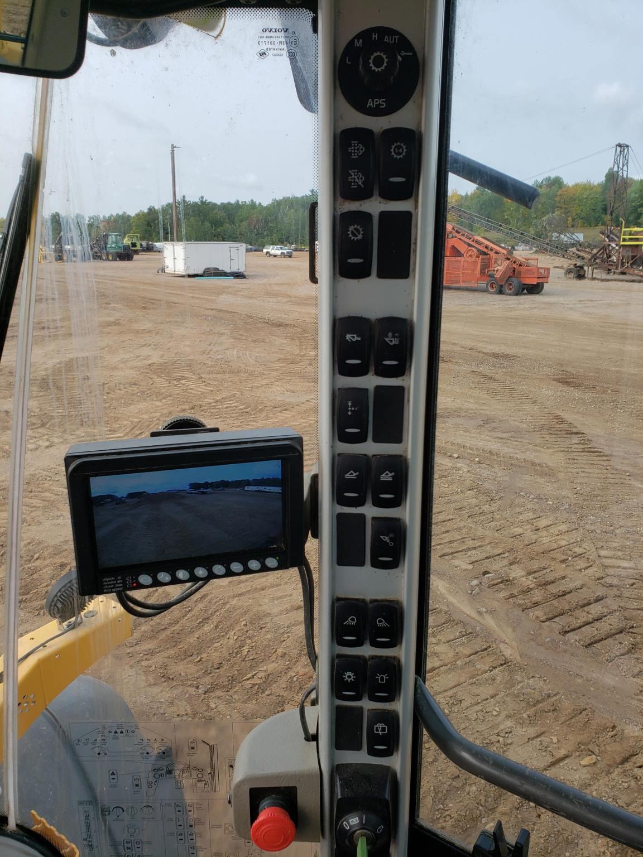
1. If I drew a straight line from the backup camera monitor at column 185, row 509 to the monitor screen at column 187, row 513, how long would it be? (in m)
0.003 m.
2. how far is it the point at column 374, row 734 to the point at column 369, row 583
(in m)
0.158 m.
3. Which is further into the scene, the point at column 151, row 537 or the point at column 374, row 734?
The point at column 374, row 734.
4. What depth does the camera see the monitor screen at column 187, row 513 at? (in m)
0.757 m.
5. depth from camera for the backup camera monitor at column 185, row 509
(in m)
0.757 m.
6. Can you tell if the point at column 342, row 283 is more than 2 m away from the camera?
No.
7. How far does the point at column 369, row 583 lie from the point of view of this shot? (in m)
0.829 m.
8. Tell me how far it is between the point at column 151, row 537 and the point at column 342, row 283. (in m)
0.257 m.
